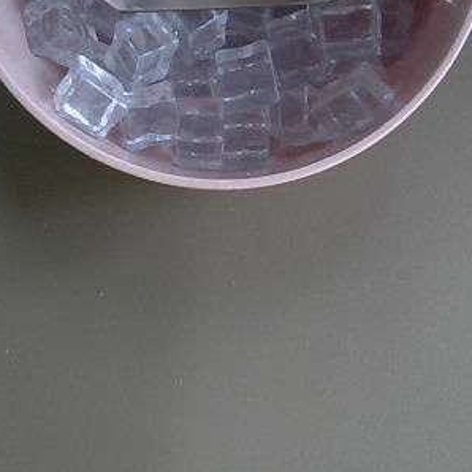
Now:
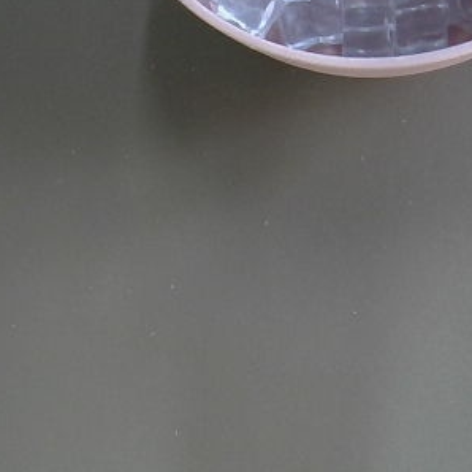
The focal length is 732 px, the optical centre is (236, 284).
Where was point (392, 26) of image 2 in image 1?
[220, 137]
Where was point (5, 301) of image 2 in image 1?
out of view
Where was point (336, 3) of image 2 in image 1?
[172, 110]
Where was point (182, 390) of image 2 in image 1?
[14, 451]
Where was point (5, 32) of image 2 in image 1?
out of view
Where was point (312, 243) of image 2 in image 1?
[145, 315]
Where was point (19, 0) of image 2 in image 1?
out of view
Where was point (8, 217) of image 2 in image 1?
out of view
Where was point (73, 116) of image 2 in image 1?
out of view
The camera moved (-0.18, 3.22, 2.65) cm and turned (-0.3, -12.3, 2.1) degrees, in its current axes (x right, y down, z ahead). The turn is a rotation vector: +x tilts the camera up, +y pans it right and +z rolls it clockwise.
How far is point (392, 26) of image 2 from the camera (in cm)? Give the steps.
Match in image 1: (220, 137)
Lens distortion: small
With the camera's turn undone = (220, 137) rotated by (0.3, 12.3, -2.1) degrees = (373, 128)
Parallax in y = 128 − 26 = 102 px
Pixels from centre = 128 − 284 = -156 px
Depth = (focal length × move down − pixels from centre × move ahead) / parallax = (732 × 3.22 − (-156) × 2.65) / 102 = (2357.04 − (-413.4)) / 102 = 2770.44 / 102 = 27.2 cm
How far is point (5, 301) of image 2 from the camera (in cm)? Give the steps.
Match in image 1: out of view, so can't triangulate
Estimated depth ≈ 36.3 cm
